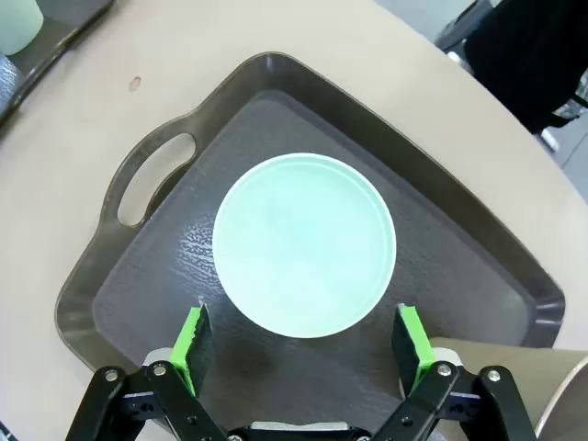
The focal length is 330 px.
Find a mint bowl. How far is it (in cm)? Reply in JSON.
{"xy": [303, 244], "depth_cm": 20.5}
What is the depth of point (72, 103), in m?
0.25
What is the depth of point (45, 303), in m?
0.22
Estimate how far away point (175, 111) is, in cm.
25.8
